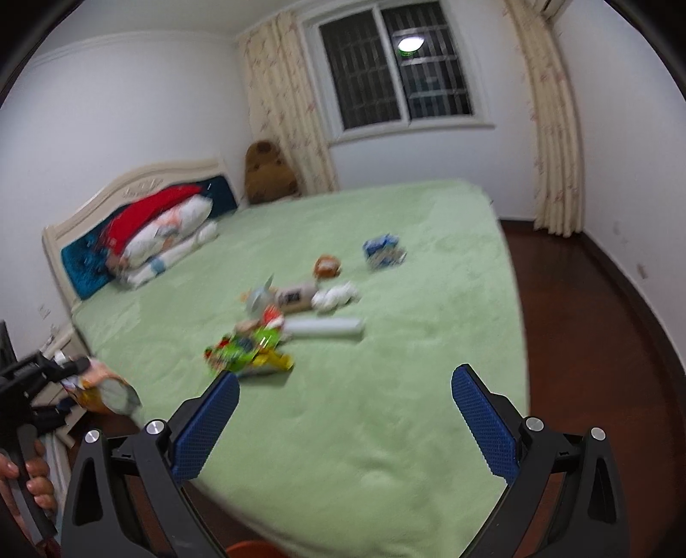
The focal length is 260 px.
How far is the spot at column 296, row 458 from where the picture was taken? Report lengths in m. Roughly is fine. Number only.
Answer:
0.22
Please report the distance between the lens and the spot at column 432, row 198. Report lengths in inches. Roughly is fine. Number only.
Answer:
41
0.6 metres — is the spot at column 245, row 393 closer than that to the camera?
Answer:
yes
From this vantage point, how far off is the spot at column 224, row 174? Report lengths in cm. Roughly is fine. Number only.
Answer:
202
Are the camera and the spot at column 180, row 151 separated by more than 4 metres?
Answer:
no
